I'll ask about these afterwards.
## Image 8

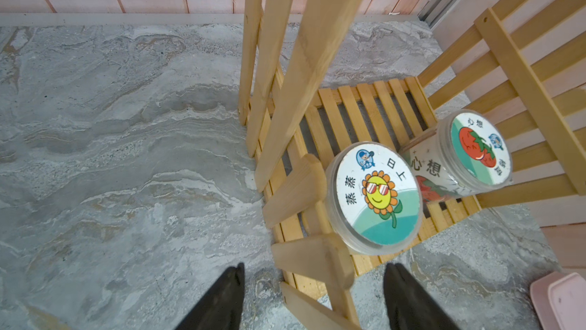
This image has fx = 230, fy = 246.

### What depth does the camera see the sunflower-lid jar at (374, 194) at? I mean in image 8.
17.9 centimetres

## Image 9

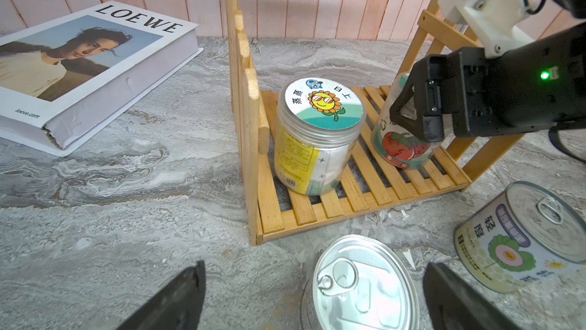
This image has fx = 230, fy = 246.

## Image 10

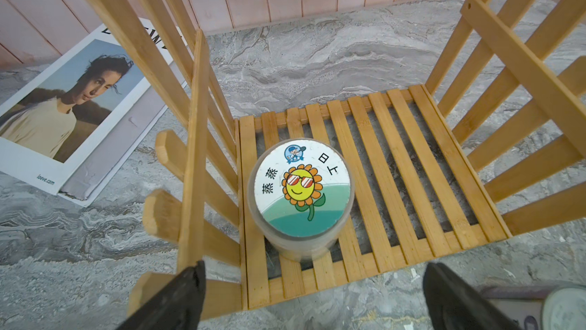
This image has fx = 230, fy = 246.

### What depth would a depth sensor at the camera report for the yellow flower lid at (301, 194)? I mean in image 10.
17.4 centimetres

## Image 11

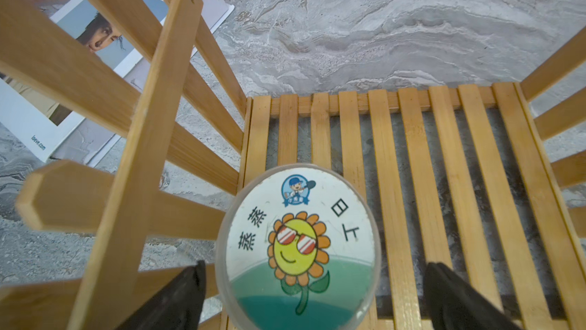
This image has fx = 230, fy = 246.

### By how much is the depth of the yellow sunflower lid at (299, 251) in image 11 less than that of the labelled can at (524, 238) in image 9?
8.2 centimetres

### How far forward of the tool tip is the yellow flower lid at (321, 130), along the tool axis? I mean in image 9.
11.2 centimetres

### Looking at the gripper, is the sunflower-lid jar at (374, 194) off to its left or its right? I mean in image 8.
Right

